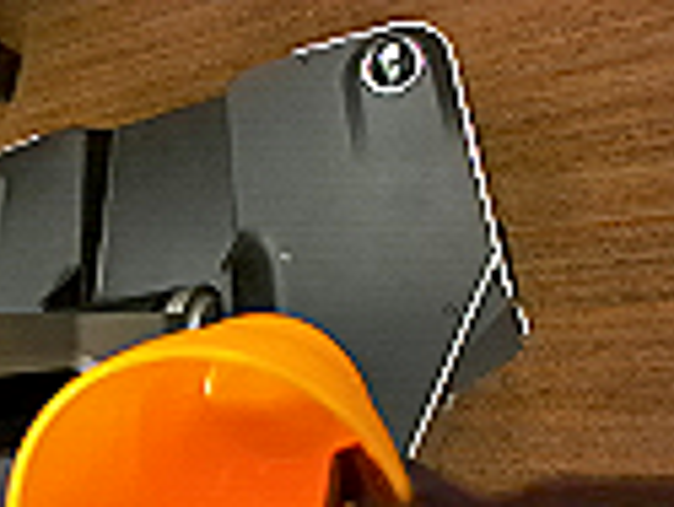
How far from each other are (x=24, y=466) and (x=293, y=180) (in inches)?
14.85

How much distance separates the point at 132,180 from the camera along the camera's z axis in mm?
569

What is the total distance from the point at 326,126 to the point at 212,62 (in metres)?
0.391

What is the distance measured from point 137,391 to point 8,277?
1.690 feet

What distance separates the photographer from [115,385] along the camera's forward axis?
128 millimetres

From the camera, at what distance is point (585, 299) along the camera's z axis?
60.8 centimetres

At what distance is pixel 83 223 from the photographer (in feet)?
1.746

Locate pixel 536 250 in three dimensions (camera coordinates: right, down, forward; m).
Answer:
(0.237, -0.003, 0.607)

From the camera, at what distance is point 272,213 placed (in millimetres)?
464

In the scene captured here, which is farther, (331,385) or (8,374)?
(8,374)

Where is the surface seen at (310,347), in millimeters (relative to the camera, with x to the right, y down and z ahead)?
(-8, 28, 146)

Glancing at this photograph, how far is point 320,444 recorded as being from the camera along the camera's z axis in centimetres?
17.3

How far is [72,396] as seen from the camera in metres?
0.116

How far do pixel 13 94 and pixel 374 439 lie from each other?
106.9 centimetres

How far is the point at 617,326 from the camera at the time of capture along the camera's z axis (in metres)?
0.607

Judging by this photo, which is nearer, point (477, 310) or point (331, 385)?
point (331, 385)

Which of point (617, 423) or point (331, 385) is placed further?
point (617, 423)
